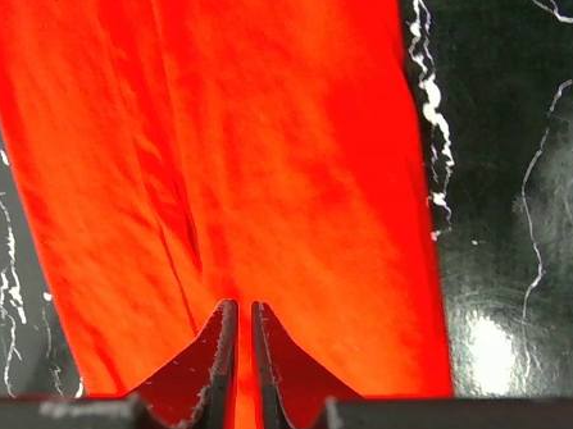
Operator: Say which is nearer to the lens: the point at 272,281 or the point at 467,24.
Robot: point at 467,24
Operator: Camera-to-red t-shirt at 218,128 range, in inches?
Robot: 9.7
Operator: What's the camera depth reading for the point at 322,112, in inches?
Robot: 9.0
